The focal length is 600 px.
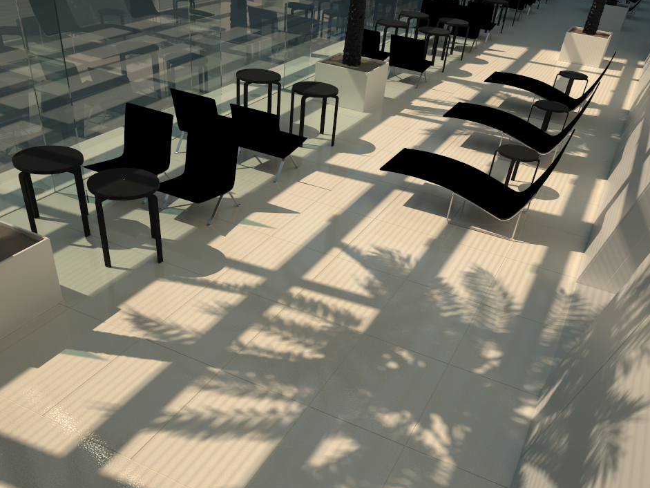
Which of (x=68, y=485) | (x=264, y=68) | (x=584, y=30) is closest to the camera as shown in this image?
(x=68, y=485)

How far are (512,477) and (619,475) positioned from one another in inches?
70.4

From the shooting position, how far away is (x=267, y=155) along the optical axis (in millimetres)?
9158

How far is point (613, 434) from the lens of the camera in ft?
9.42

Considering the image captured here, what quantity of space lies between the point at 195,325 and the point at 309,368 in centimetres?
116

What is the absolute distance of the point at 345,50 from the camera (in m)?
11.4

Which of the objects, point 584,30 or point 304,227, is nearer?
point 304,227

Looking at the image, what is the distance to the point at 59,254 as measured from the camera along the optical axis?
627 centimetres

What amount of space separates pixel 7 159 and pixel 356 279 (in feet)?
13.1

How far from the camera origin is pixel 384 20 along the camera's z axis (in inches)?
574

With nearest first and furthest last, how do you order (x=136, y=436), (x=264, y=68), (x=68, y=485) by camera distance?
(x=68, y=485), (x=136, y=436), (x=264, y=68)

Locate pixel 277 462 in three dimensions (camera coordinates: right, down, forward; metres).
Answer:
(-0.34, 1.54, 4.07)

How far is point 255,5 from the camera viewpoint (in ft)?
34.5

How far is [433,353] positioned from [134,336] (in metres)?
2.66

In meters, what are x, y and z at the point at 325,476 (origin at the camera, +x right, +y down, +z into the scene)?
(0.01, 1.61, 4.00)

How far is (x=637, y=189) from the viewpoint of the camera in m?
6.48

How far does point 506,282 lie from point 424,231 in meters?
1.30

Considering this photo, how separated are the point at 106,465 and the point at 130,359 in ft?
3.79

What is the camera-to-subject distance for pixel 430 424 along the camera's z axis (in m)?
4.56

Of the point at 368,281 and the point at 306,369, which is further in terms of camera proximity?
the point at 368,281

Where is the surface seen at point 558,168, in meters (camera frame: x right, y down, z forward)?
(3.61, -1.13, 9.79)

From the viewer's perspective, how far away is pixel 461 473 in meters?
4.15
